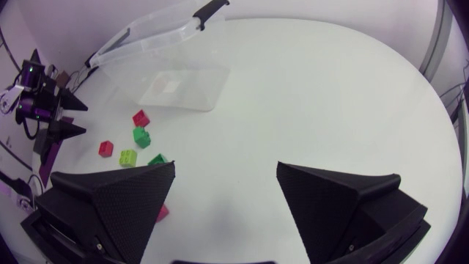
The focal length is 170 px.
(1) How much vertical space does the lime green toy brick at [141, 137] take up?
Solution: 3.1 cm
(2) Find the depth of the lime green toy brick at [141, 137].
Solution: 28.8 cm
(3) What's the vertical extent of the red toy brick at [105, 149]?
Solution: 2.0 cm
